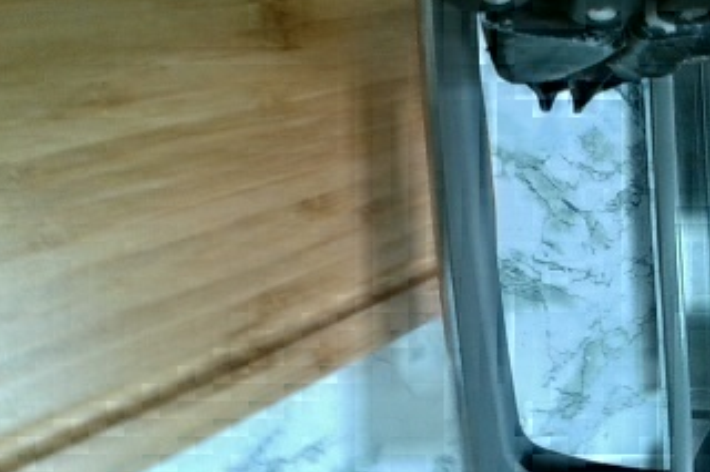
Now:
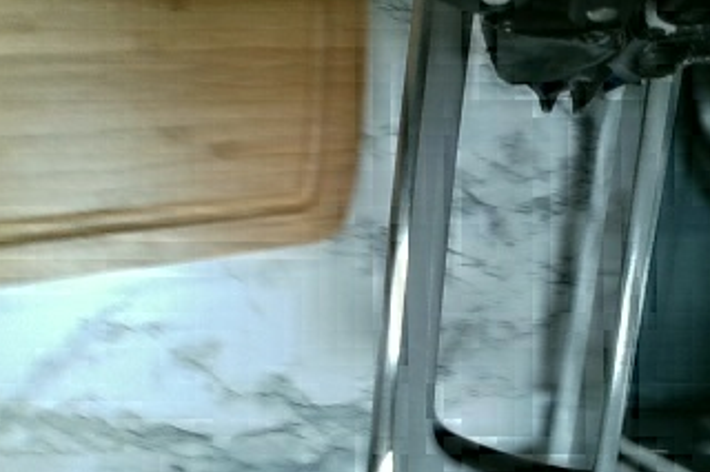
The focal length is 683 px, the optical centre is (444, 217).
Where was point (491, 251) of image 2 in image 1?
[594, 259]
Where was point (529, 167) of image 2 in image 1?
[608, 162]
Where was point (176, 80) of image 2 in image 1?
[308, 139]
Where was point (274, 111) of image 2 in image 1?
[409, 155]
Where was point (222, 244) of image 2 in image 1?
[389, 328]
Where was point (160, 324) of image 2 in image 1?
[318, 446]
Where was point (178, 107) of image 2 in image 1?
[316, 172]
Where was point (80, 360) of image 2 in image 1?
out of view
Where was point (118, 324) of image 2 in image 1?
[273, 463]
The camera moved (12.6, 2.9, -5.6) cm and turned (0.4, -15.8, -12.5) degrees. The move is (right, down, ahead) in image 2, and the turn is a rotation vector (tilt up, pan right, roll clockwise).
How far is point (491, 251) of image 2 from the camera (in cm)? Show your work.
Same point in image 1: (594, 259)
Lens distortion: small
Corrected for the turn = (594, 259) rotated by (-0.4, 15.8, 12.5) degrees = (793, 325)
Disparity in x = 793 − 491 = 302 px
Pixels from centre = 793 − 444 = 349 px
Depth = (focal length × move right − pixels from centre × move ahead) / disparity = (683 × 12.6 − 349 × (-5.6)) / 302 = (8605.8 − (-1954.4)) / 302 = 10560.2 / 302 = 35.0 cm
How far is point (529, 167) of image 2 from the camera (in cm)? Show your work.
Same point in image 1: (608, 162)
Lens distortion: small
Corrected for the turn = (608, 162) rotated by (-0.4, 15.8, 12.5) degrees = (835, 224)
Disparity in x = 835 − 529 = 306 px
Pixels from centre = 835 − 444 = 391 px
Depth = (focal length × move right − pixels from centre × move ahead) / disparity = (683 × 12.6 − 391 × (-5.6)) / 306 = (8605.8 − (-2189.6)) / 306 = 10795.4 / 306 = 35.3 cm
